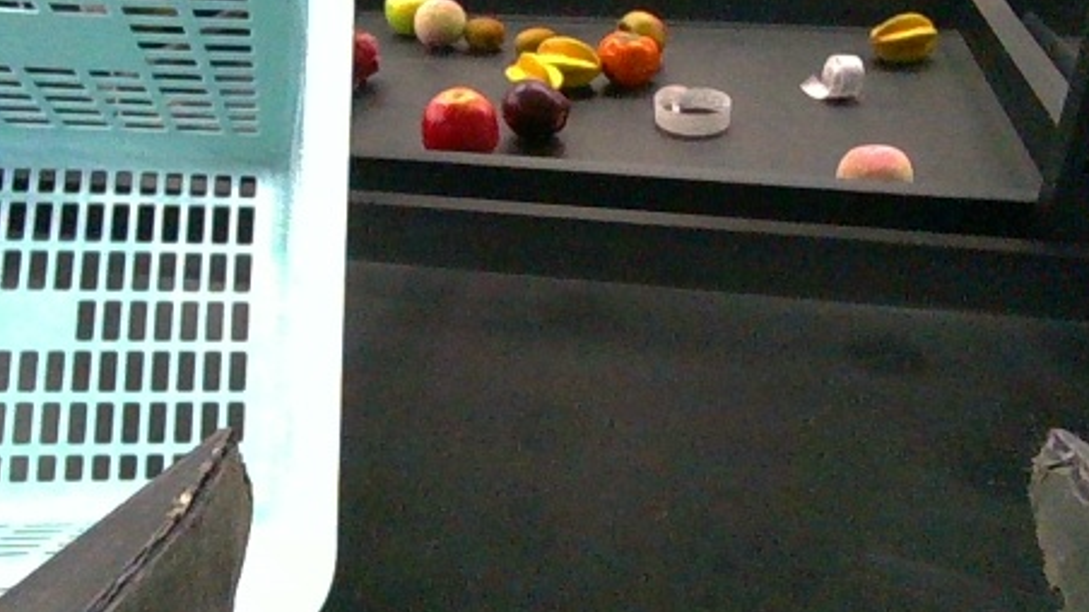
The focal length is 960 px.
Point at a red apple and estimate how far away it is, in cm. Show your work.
Pixel: (461, 121)
Edges: (422, 120), (499, 120)
Apparent size = 499 - 422 = 77 px
Actual size ≈ 9.0 cm
Distance = focal length × actual size / apparent size = 960 × 9.0 / 77 = 112.2 cm
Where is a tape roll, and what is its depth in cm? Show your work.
Pixel: (690, 109)
Edges: (654, 112), (731, 112)
Apparent size = 731 - 654 = 77 px
Actual size ≈ 9.6 cm
Distance = focal length × actual size / apparent size = 960 × 9.6 / 77 = 119.7 cm
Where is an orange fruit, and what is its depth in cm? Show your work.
Pixel: (630, 54)
Edges: (599, 53), (659, 70)
Apparent size = √((659 - 599)² + (70 - 53)²) = 62 px
Actual size ≈ 8.6 cm
Distance = focal length × actual size / apparent size = 960 × 8.6 / 62 = 133.2 cm
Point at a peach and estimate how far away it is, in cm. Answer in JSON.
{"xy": [875, 165], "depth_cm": 100.7}
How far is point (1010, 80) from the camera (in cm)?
121.5
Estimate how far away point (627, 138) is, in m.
1.180
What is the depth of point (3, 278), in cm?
50.5
